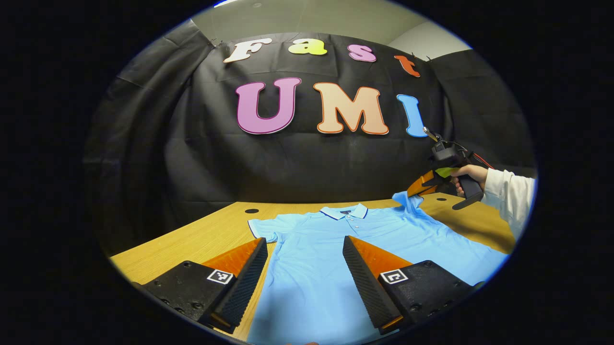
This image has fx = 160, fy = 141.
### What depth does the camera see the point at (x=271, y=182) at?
About 26.9 in

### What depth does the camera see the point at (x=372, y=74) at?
About 24.8 in

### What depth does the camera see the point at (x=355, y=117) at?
About 25.0 in

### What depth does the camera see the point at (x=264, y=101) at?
About 25.0 in

